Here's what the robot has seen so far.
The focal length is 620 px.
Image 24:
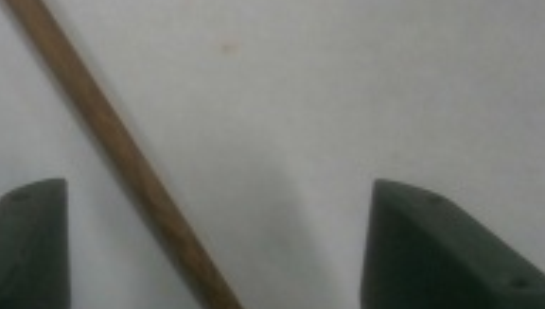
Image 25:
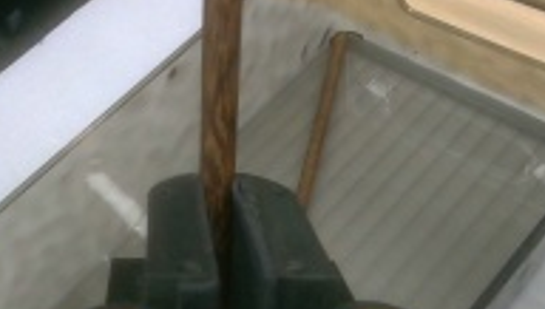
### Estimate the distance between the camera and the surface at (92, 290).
approximately 11 in

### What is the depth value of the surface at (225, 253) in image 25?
approximately 3 in

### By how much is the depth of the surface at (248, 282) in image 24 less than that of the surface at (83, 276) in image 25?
6 in

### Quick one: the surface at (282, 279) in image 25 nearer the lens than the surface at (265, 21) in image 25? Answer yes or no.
yes

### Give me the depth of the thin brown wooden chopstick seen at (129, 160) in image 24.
approximately 5 in

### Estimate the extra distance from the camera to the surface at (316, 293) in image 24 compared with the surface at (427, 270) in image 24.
approximately 2 in

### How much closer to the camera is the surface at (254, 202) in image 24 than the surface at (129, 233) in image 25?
6 in

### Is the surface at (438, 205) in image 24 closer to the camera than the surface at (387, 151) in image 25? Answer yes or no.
yes

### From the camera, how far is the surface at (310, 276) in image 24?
approximately 5 in

